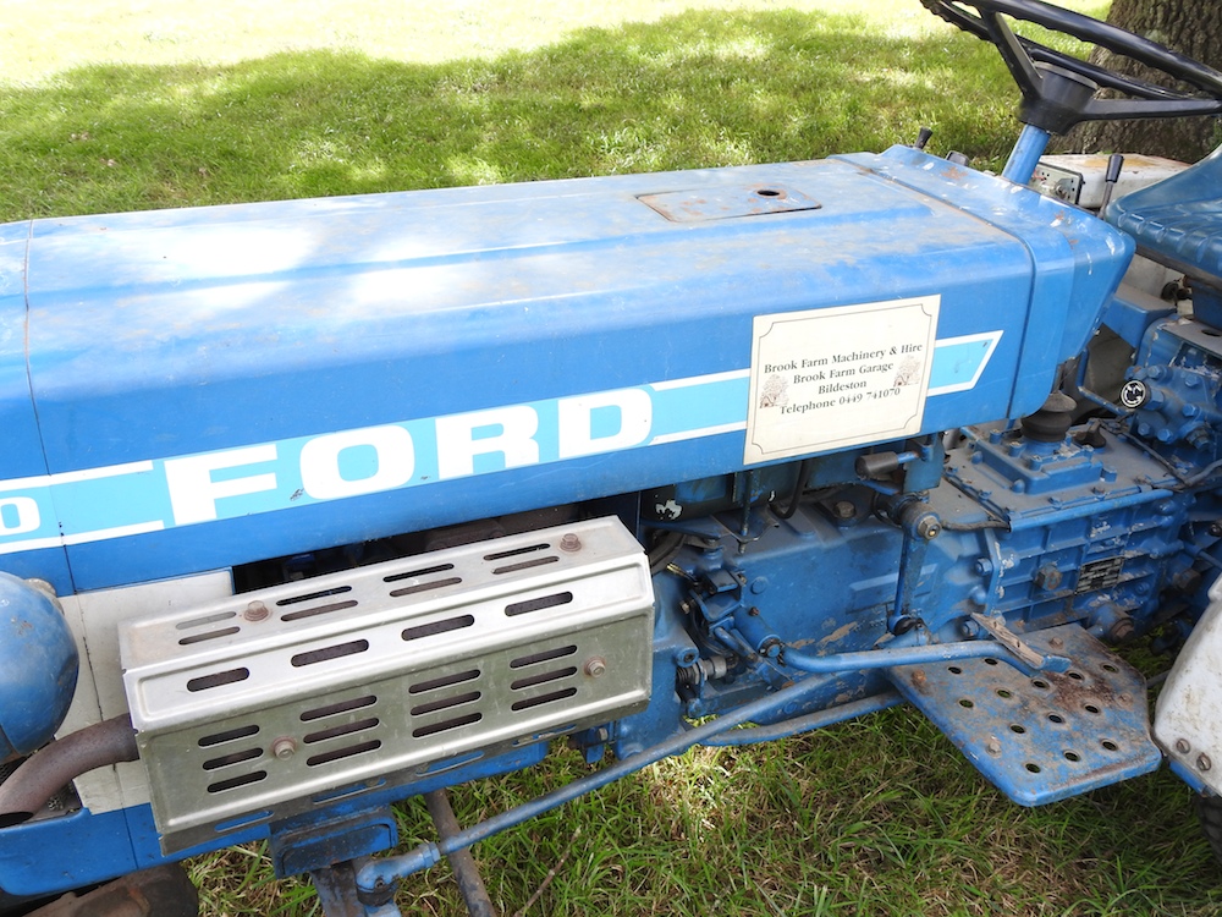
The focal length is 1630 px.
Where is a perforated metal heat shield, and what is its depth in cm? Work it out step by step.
Pixel: (384, 675)
Edges: (138, 741), (651, 598)
Span in the image = sqrt((651 - 138)^2 + (741 - 598)^2) = 533 px
Real span ≈ 46.4 cm
Distance = focal length * real span / span in the image = 1630 * 46.4 / 533 = 141.9 cm
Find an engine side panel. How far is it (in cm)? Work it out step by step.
Pixel: (491, 346)
Edges: (38, 415), (1124, 252)
Span in the image = sqrt((1124 - 38)^2 + (415 - 252)^2) = 1098 px
Real span ≈ 101.5 cm
Distance = focal length * real span / span in the image = 1630 * 101.5 / 1098 = 150.7 cm
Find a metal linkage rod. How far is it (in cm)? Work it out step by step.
Pixel: (570, 792)
Edges: (357, 884), (826, 679)
Span in the image = sqrt((826 - 357)^2 + (884 - 679)^2) = 512 px
Real span ≈ 52.9 cm
Distance = focal length * real span / span in the image = 1630 * 52.9 / 512 = 168.4 cm
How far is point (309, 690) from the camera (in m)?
1.379
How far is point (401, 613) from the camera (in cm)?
140.8
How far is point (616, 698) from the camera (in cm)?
150.9
